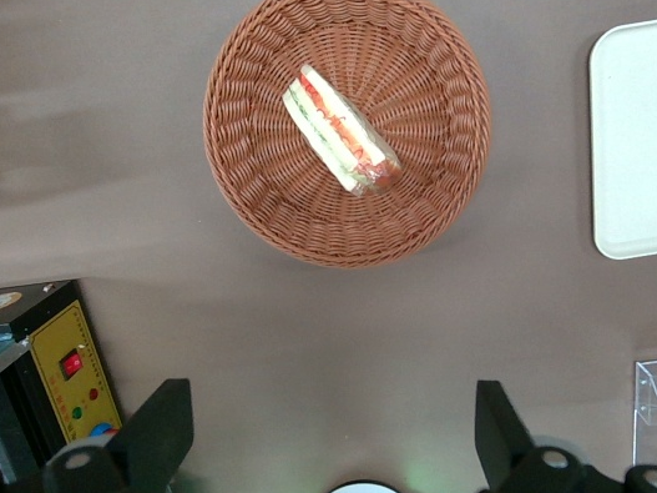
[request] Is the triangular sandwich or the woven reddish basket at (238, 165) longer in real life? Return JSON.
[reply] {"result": "woven reddish basket"}
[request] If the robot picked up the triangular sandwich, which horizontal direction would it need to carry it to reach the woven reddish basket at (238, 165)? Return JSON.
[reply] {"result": "left"}
